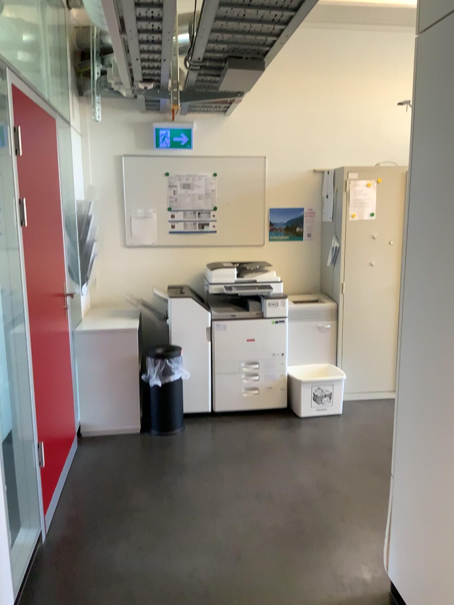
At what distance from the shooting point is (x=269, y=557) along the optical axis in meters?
2.30

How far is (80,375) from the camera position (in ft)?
11.5

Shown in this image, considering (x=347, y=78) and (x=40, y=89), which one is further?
(x=347, y=78)

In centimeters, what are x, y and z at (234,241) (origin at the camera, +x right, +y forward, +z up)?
(7, 438, 48)

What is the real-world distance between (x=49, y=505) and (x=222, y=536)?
34.5 inches

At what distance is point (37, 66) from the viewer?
3307mm

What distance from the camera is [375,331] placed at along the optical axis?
4156 millimetres

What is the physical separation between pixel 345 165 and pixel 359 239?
2.48ft

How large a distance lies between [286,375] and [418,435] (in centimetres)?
213

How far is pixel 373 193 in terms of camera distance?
396 cm

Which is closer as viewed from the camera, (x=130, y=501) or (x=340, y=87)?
(x=130, y=501)

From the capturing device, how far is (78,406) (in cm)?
352

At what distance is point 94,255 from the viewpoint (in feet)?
13.9

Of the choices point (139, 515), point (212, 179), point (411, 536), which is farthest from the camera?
point (212, 179)

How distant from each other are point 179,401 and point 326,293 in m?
1.57

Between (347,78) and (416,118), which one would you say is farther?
(347,78)

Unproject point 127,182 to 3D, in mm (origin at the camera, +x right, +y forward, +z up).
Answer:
(-813, 4152, 942)

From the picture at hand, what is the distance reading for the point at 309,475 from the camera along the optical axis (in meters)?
3.01

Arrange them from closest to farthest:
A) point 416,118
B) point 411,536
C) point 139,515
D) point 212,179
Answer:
point 416,118 < point 411,536 < point 139,515 < point 212,179

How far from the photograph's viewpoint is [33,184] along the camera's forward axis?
2.38m

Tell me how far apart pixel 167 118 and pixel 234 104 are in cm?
80

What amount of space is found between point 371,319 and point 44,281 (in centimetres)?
263

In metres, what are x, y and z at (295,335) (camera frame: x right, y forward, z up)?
(0.56, 4.05, -0.32)
